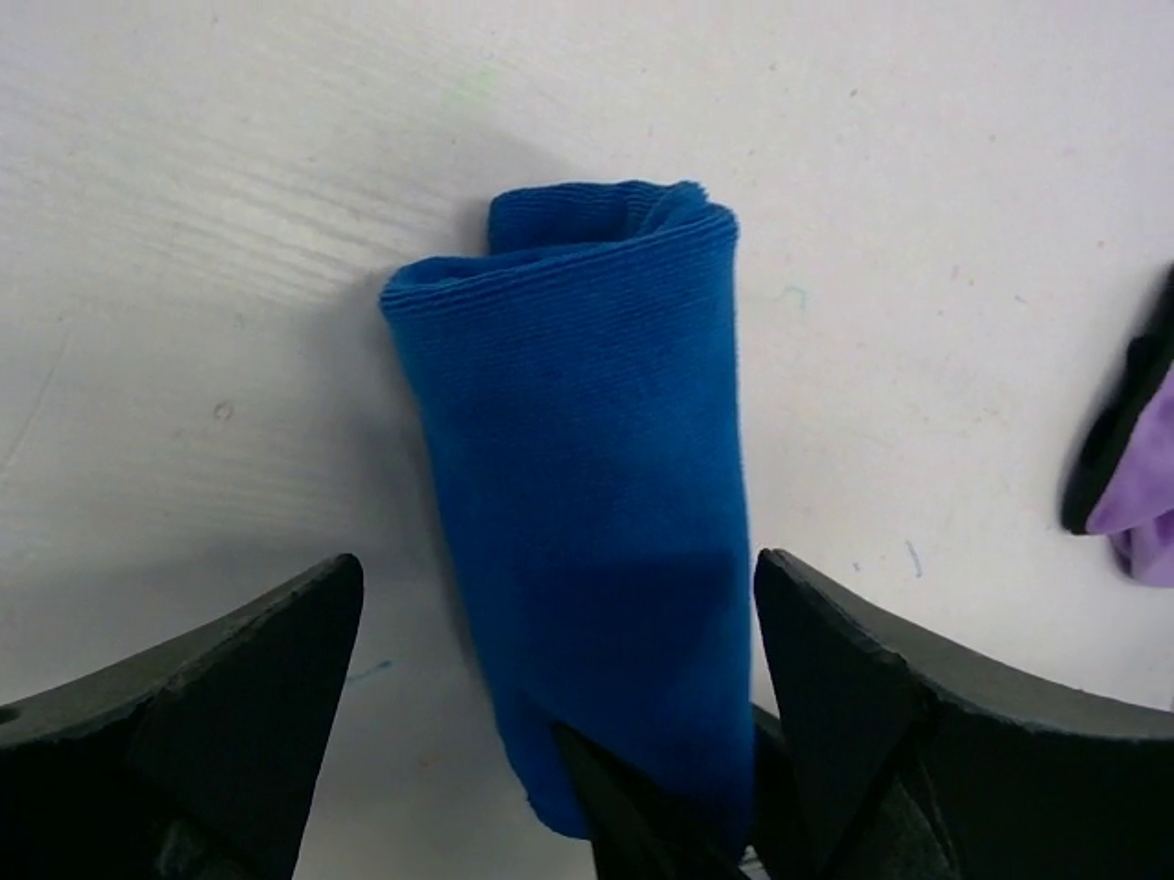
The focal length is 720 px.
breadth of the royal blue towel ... 7 cm
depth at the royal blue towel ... 14 cm
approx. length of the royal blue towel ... 17 cm
